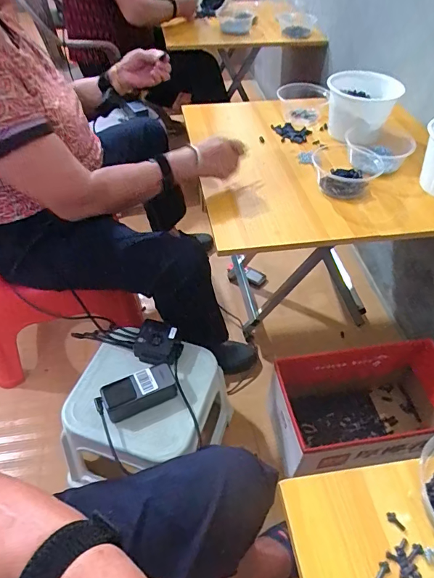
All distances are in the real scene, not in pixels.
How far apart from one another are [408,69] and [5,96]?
1.021 metres

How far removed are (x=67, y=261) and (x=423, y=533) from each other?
0.781m

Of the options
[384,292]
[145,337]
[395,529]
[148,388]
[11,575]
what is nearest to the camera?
[11,575]

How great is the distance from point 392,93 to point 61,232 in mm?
779

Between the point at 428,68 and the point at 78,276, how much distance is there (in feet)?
3.262

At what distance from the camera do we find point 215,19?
5.162ft

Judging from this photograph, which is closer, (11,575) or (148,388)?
(11,575)

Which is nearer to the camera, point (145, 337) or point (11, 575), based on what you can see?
point (11, 575)

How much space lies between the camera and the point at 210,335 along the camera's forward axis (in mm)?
1003

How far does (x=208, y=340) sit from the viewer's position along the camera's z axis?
1003 millimetres

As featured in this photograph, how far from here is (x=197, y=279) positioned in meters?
0.941

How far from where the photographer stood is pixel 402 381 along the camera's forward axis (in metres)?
1.089

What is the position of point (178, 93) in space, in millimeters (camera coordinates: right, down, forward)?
(-168, -861, 1810)

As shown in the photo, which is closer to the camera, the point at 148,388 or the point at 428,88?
the point at 148,388

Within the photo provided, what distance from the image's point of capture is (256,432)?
3.380ft

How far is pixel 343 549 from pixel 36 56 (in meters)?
1.108

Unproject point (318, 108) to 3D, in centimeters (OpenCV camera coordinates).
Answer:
(26.7, -47.5, 107.8)

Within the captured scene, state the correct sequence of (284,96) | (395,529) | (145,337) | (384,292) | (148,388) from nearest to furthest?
(395,529) < (148,388) < (145,337) < (284,96) < (384,292)

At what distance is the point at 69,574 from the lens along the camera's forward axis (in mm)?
222

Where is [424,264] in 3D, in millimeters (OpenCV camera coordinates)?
(584, -69, 1158)

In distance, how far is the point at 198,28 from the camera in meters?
1.645

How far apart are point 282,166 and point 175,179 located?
27.4cm

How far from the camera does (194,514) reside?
43.8 centimetres
